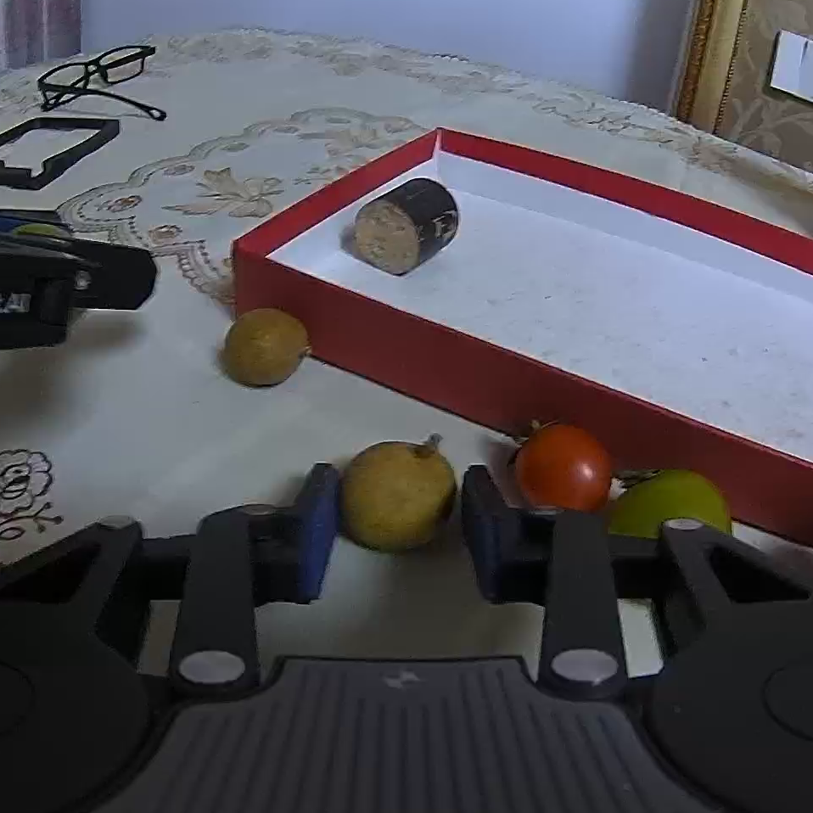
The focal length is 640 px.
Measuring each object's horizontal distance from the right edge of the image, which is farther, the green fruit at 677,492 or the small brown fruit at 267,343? The small brown fruit
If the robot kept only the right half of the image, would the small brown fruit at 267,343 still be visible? No
